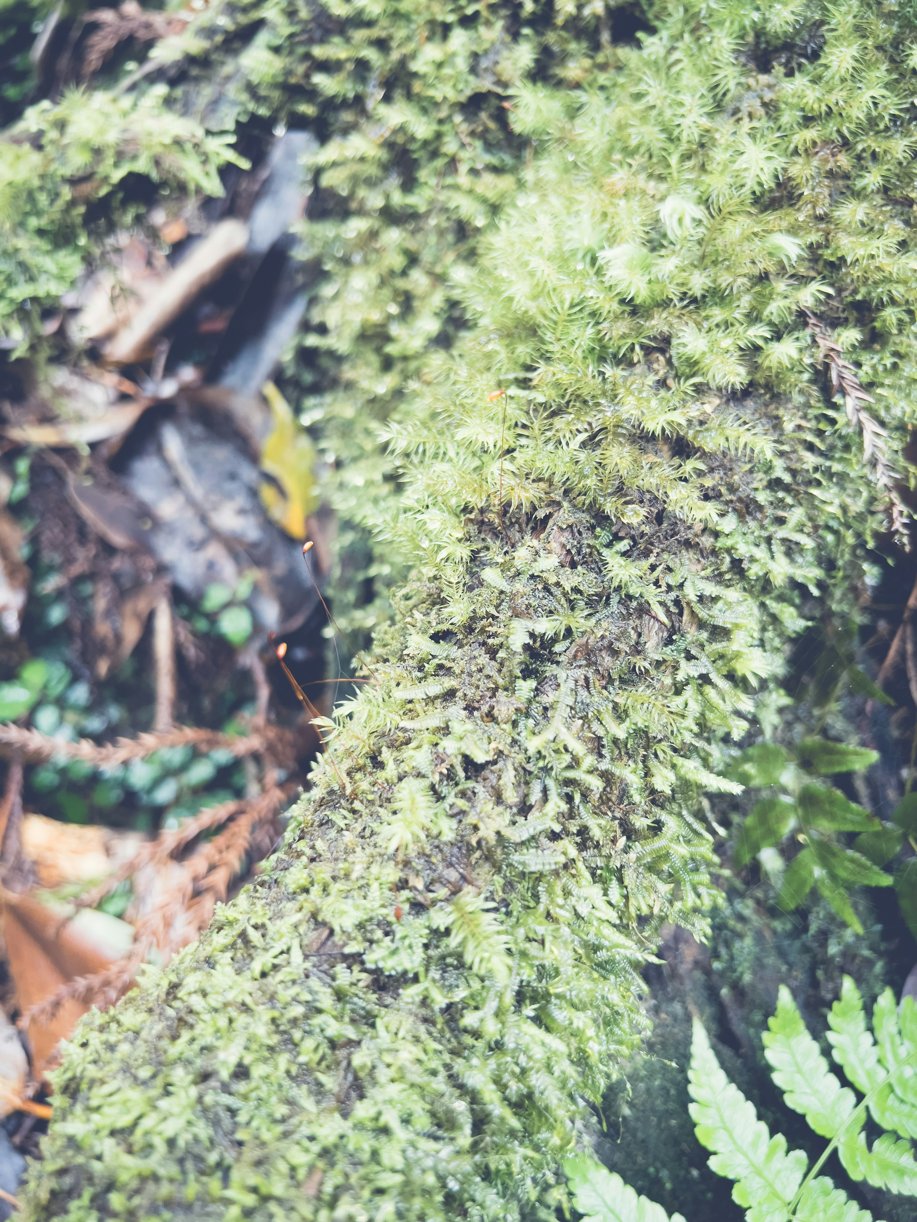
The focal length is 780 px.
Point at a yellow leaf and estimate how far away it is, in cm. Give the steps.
Pixel: (287, 468)
Endpoints: (273, 383), (296, 538)
Apparent size = √((296 − 273)² + (538 − 383)²) = 157 px
True size ≈ 5.0 cm
Depth = focal length × true size / apparent size = 780 × 5.0 / 157 = 24.8 cm
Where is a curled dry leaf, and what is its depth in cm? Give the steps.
Pixel: (179, 291)
Endpoints: (111, 363), (242, 224)
Apparent size = √((242 − 111)² + (363 − 224)²) = 191 px
True size ≈ 5.8 cm
Depth = focal length × true size / apparent size = 780 × 5.8 / 191 = 23.7 cm
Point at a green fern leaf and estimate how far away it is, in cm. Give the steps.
Pixel: (805, 1071)
Endpoints: (780, 986), (835, 1135)
Apparent size = √((835 − 780)² + (1135 − 986)²) = 159 px
True size ≈ 3.5 cm
Depth = focal length × true size / apparent size = 780 × 3.5 / 159 = 17.2 cm
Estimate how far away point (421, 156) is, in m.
0.219
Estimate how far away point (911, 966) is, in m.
0.194
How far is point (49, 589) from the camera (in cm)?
26.3
